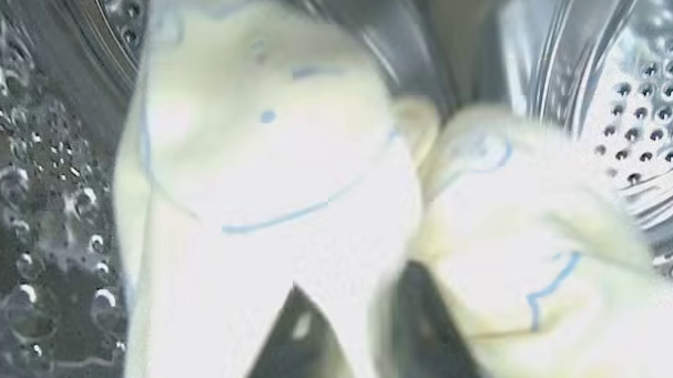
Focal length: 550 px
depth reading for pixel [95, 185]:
11.6 in.
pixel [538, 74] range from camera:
12.1 in.
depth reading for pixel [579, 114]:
12.4 in.
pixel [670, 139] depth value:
12.3 in.
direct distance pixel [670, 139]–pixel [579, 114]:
2.2 in.
